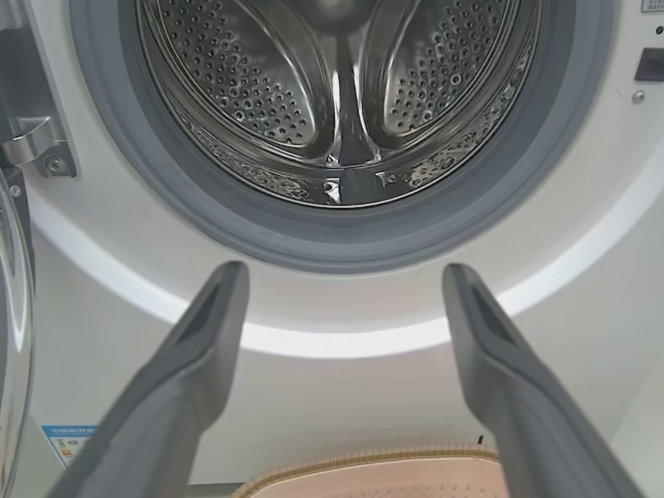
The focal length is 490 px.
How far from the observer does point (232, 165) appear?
364 millimetres

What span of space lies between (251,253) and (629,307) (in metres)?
0.30

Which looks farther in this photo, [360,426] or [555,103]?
[360,426]

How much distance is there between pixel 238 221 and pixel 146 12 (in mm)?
151

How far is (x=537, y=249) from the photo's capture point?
0.37 meters

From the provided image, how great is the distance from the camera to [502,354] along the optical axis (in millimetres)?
76

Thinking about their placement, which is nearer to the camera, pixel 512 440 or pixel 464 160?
pixel 512 440

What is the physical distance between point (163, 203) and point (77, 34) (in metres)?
0.12

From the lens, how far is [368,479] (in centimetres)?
43.0

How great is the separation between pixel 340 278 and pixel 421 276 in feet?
0.21

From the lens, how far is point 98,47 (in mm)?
280

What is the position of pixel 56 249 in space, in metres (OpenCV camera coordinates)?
(-0.188, 0.000, 0.340)

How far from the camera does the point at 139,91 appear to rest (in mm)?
301

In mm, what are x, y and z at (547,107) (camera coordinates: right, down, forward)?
(142, -92, 307)

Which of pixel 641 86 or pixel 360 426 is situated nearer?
pixel 641 86

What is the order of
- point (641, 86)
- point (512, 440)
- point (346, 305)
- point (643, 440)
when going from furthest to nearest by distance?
point (643, 440)
point (346, 305)
point (641, 86)
point (512, 440)

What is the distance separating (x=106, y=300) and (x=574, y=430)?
0.36 metres

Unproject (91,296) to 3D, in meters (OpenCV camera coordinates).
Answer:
(-0.176, 0.035, 0.369)

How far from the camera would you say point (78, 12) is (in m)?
0.27

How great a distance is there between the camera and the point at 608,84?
0.967 ft

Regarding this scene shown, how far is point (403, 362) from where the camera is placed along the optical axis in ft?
1.36

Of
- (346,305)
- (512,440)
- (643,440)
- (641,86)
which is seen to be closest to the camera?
(512,440)

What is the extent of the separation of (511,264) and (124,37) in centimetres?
31.5
